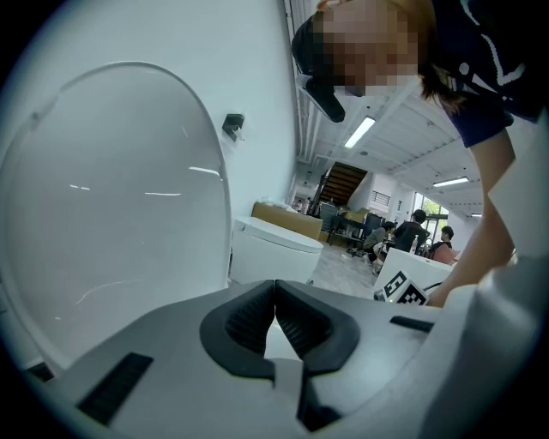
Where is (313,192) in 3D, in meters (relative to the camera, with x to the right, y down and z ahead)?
(1.302, -0.769, 4.026)

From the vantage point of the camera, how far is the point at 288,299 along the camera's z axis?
0.08m

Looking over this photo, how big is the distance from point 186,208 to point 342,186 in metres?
4.64

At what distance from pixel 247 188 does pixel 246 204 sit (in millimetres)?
182

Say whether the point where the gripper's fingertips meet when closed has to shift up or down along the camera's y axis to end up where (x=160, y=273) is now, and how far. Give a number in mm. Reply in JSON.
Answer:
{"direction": "down", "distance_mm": 34}

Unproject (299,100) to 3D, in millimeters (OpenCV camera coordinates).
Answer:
(491, -2102, 1880)

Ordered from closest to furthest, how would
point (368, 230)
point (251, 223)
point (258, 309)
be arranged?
1. point (258, 309)
2. point (251, 223)
3. point (368, 230)

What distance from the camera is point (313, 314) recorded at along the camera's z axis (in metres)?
0.06

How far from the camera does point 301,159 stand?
154.37 inches

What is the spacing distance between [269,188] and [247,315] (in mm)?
2030

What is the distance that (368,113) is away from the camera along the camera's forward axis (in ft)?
6.16

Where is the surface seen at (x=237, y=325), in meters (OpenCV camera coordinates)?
(-0.020, 0.063, 0.061)

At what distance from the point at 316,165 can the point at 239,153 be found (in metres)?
3.63

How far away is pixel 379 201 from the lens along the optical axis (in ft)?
11.36

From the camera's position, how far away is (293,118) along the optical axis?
2.26 meters

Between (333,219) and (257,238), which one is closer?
(257,238)

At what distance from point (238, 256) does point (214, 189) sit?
80.2cm

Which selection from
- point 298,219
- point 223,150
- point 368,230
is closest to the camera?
point 223,150

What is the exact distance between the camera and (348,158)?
140.46 inches

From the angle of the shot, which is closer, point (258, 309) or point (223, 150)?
point (258, 309)

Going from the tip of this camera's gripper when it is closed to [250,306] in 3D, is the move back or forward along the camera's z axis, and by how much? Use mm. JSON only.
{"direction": "back", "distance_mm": 37}

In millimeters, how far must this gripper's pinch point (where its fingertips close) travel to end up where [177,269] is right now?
190

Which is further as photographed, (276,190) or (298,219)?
(276,190)

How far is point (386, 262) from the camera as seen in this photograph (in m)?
1.38

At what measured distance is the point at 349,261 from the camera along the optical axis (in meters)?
2.48

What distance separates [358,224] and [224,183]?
162.53 inches

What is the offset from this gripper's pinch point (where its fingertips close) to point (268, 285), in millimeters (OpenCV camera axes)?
(-12, 1, -15)
